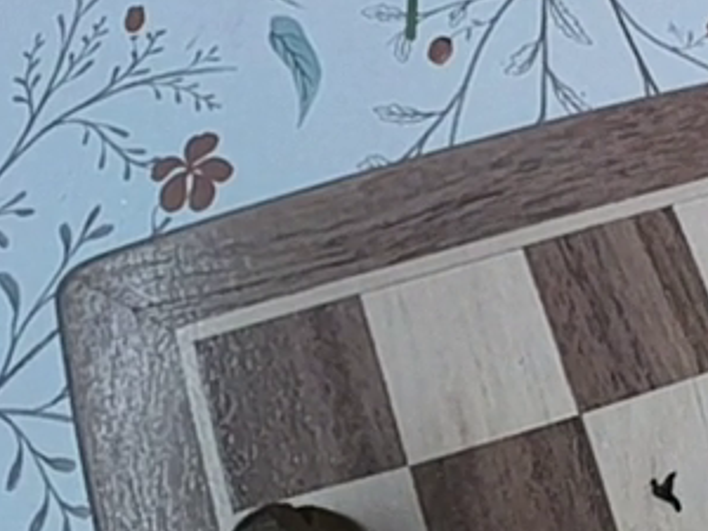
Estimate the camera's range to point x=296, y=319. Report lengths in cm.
13.8 cm

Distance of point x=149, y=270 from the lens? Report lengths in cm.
14.4 cm

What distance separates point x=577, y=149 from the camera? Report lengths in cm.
14.4 cm

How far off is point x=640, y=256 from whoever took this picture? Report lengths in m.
0.136 m

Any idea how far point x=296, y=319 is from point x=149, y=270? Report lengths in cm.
2.9 cm

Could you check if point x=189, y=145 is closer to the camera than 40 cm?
yep

